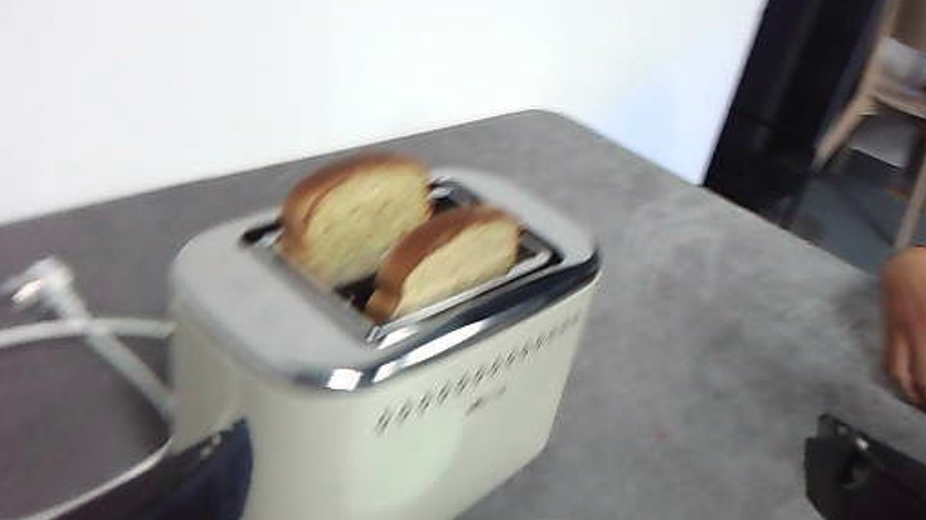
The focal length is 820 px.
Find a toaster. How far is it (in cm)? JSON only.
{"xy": [384, 424], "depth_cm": 42.3}
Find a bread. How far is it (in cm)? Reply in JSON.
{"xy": [466, 246], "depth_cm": 45.3}
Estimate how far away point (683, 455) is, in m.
0.667
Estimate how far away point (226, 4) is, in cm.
79.8
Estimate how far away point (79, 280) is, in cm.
69.4
